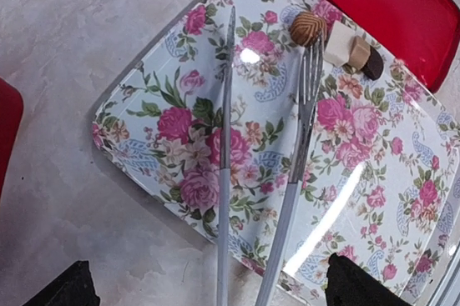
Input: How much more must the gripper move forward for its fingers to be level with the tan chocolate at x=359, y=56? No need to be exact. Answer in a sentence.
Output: Ignoring sideways offset, the tan chocolate at x=359, y=56 is ahead of the fingertips along the gripper's axis by 15 centimeters.
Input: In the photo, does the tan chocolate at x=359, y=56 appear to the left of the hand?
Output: Nope
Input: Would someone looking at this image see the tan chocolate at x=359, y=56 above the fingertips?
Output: Yep.
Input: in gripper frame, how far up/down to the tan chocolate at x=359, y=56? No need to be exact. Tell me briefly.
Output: It's 5 centimeters up in the gripper's frame.
